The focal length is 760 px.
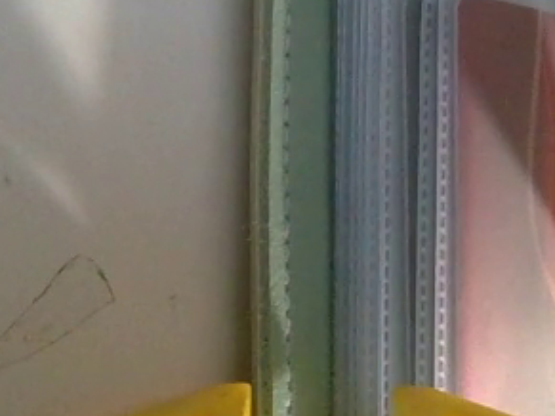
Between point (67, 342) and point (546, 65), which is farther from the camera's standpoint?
point (546, 65)

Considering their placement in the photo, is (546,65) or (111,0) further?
(546,65)

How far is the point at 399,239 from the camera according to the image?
0.10 metres

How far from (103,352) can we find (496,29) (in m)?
0.07

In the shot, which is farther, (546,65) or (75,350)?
(546,65)

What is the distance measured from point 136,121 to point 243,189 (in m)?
0.02

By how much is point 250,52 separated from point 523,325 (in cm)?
5.5

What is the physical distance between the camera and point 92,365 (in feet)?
0.29

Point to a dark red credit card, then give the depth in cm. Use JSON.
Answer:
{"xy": [550, 203], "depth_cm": 11.2}

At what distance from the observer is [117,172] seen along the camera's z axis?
0.294 feet

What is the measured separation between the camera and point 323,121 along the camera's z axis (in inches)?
3.87

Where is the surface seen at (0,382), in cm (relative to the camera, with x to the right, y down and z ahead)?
(-2.9, 1.8, 8.3)

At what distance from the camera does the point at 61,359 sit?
8.7 cm

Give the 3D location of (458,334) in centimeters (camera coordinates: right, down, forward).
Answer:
(2.4, 1.7, 10.1)

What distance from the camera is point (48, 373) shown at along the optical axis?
0.09 meters

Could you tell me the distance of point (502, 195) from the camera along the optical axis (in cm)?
10.5

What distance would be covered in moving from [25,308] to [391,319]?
0.04m

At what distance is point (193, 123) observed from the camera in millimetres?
95
